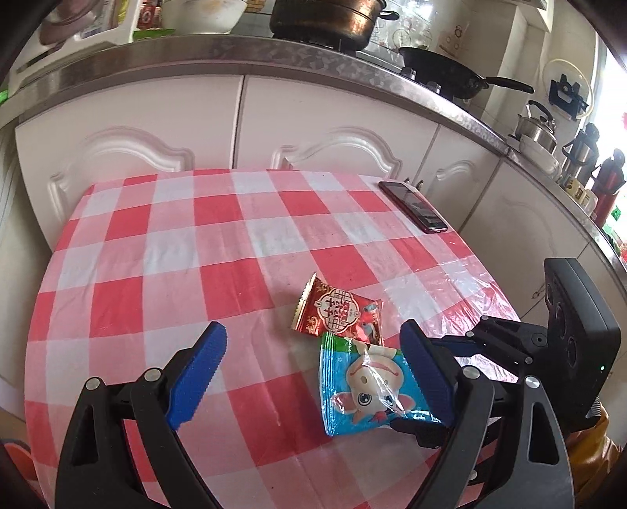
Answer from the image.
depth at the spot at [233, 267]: 21 centimeters
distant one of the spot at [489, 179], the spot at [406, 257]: the spot at [489, 179]
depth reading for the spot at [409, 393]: 14 centimeters
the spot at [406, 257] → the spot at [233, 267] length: 20 centimeters
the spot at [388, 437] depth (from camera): 13 centimeters
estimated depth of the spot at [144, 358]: 13 centimeters
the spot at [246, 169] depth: 34 centimeters
